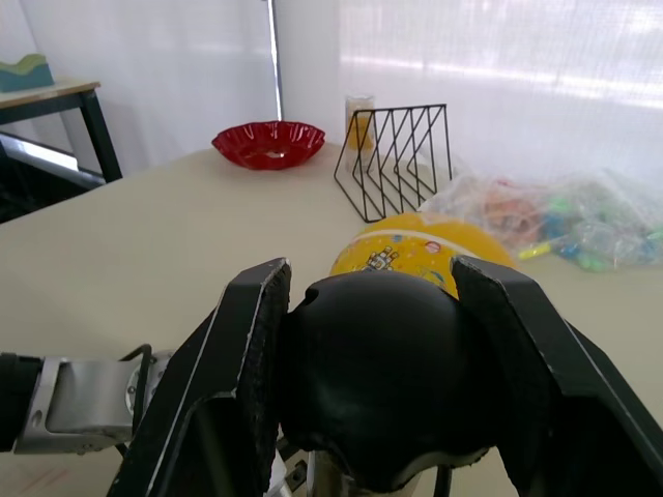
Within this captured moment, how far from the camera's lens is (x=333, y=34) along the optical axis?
0.91 m

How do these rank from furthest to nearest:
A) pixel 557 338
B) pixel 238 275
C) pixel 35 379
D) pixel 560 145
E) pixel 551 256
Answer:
pixel 560 145 → pixel 551 256 → pixel 35 379 → pixel 238 275 → pixel 557 338

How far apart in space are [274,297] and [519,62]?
31.04 inches

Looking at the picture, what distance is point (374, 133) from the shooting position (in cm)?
73.0

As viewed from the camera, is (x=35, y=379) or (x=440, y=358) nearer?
(x=440, y=358)

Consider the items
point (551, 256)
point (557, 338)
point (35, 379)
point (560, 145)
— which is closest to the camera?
point (557, 338)

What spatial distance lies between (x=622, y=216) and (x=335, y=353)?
2.044ft

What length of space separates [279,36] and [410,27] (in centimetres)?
35.9

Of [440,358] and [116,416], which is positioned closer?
[440,358]

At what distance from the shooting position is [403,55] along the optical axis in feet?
2.73

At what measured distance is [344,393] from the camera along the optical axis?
0.07 metres

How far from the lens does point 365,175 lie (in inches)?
30.93

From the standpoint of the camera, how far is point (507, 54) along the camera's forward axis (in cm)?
71.4

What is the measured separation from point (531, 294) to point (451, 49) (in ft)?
2.69

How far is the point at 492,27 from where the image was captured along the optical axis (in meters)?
0.71

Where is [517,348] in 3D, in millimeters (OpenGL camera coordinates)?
(31, -17, -67)

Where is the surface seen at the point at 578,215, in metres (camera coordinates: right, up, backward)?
(0.347, 0.043, -0.558)

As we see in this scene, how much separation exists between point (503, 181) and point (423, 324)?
67.6 cm

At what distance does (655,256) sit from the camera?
517 millimetres

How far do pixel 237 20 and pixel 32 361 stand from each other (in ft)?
3.44

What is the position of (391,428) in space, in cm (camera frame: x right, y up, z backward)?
(1.0, -2.8, -6.3)

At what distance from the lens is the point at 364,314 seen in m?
0.08
